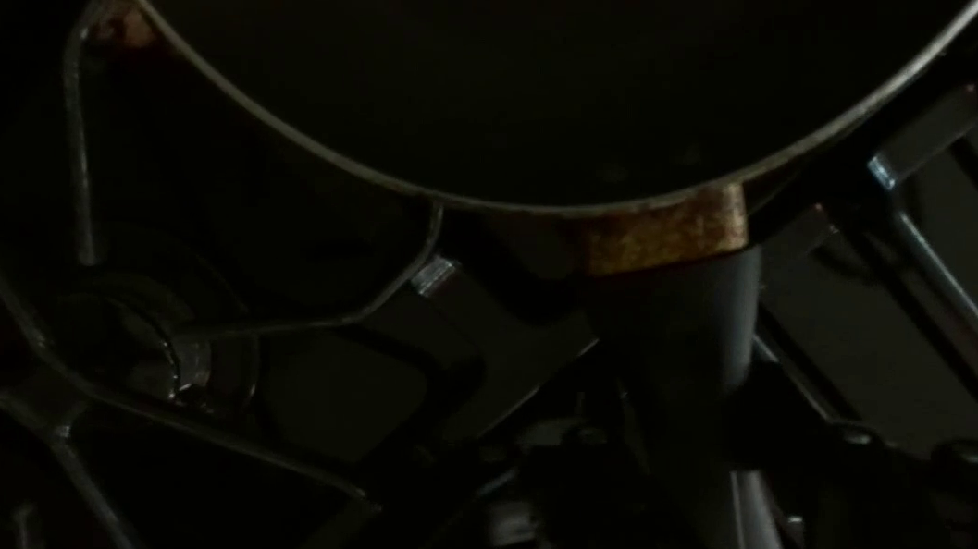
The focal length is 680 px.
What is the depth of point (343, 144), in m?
0.144
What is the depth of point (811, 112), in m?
0.139
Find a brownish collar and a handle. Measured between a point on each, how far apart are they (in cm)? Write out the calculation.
Brownish collar: at (667, 232), depth ≈ 14.9 cm
Handle: at (690, 318), depth ≈ 15.2 cm
Difference in the image plane ≈ 2.0 cm
Depth difference = 15.2 − 14.9 = 0.3 cm
Total distance = √(difference in the image plane² + depth difference²) = √(2.0² + 0.3²) = 2.0 cm
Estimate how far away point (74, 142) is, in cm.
18.7
